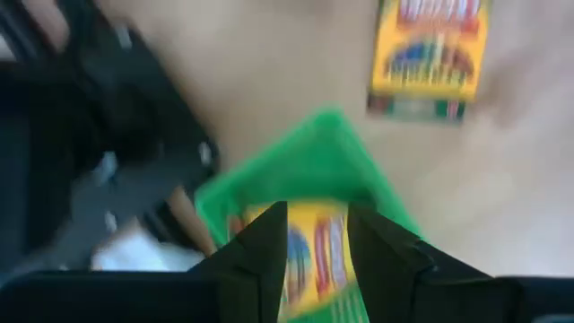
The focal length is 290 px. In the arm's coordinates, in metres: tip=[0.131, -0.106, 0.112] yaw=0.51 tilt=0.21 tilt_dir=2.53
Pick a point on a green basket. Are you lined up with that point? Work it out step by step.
Green basket: pixel (317, 165)
Spot straight below the gripper: (317, 165)
Gap right in the image ≈ 0.000 m
Gap up in the image ≈ 0.001 m
Image right, in the arm's axes = (cos(yaw), sin(yaw)) = (cos(0.51), sin(0.51)) = (0.873, 0.488)
Image up, in the arm's axes = (-sin(yaw), cos(yaw)) = (-0.488, 0.873)
Move = gap right × image right + gap up × image up = 0.000 × (0.873, 0.488) + 0.001 × (-0.488, 0.873) = (0.000, 0.001) m
Target = tip + move = (0.131, -0.106) + (0.000, 0.001) = (0.131, -0.105) m
Distance to move = √(0.000² + 0.001²) = 0.001 m
Lined up (within 0.02 m)? 0.001 < 0.02, so yes
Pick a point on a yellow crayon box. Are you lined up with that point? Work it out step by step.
Yellow crayon box: pixel (431, 36)
Spot straight below the gripper: (317, 165)
Gap right in the image ≈ 0.077 m
Gap up in the image ≈ 0.091 m
Image right, in the arm's axes = (cos(yaw), sin(yaw)) = (cos(0.51), sin(0.51)) = (0.873, 0.488)
Image up, in the arm's axes = (-sin(yaw), cos(yaw)) = (-0.488, 0.873)
Move = gap right × image right + gap up × image up = 0.077 × (0.873, 0.488) + 0.091 × (-0.488, 0.873) = (0.023, 0.117) m
Target = tip + move = (0.131, -0.106) + (0.023, 0.117) = (0.154, 0.011) m
Distance to move = √(0.023² + 0.117²) = 0.119 m
Lined up (within 0.02 m)? 0.119 ≥ 0.02, so no
